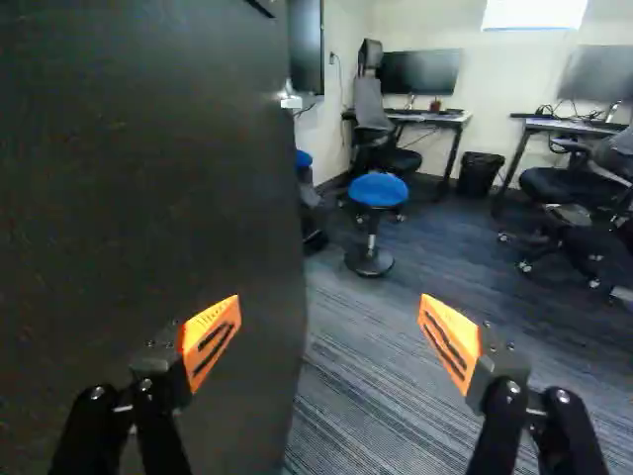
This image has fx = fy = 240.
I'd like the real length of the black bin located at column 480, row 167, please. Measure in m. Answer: 0.4 m
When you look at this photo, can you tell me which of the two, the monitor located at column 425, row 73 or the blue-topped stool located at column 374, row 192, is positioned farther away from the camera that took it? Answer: the monitor
